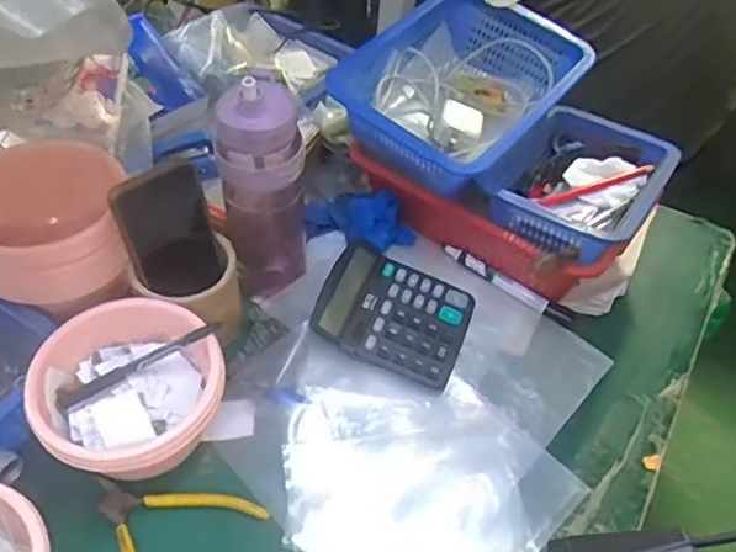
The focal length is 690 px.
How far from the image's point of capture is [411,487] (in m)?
0.623

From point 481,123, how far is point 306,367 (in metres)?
0.338

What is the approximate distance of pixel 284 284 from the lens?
75.8 cm

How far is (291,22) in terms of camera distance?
101.0cm

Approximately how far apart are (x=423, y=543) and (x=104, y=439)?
0.279m

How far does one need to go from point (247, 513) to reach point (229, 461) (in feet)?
0.174

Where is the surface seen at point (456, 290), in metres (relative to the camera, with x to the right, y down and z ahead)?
(0.095, 0.015, 0.736)

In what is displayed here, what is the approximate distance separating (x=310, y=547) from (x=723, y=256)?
61.5 centimetres

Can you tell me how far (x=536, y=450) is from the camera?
2.126ft

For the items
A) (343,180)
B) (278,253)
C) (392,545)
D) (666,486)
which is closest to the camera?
(392,545)

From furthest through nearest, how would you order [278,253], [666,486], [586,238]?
1. [666,486]
2. [278,253]
3. [586,238]

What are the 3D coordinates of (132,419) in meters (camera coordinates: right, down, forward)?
(-0.192, 0.117, 0.567)

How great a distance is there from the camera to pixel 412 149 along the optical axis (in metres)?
0.674

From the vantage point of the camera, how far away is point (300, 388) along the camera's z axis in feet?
2.178

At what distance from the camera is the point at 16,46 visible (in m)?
0.276

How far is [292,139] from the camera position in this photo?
24.53 inches

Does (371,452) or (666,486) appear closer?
(371,452)

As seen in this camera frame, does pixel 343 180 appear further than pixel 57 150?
Yes

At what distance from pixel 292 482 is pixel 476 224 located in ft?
1.047

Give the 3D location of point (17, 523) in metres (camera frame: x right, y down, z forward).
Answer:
(-0.248, 0.175, 0.494)

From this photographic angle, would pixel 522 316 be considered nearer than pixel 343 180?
Yes

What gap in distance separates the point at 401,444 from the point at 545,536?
0.147 metres

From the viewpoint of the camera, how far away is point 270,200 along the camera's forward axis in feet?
2.222
